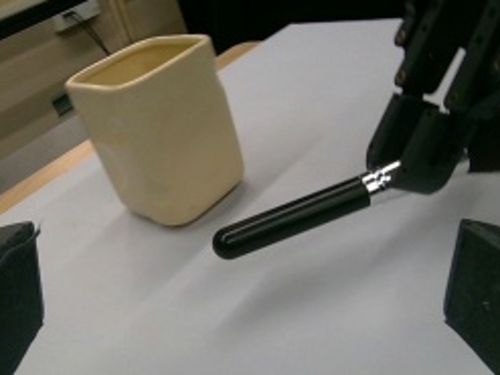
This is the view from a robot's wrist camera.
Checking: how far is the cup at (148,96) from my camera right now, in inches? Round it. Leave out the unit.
10
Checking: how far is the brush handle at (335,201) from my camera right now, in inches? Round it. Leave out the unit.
8
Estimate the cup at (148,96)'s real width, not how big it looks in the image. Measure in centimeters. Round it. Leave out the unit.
9
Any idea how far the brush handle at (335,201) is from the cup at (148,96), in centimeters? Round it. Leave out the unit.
12
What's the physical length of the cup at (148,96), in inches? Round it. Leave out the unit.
5
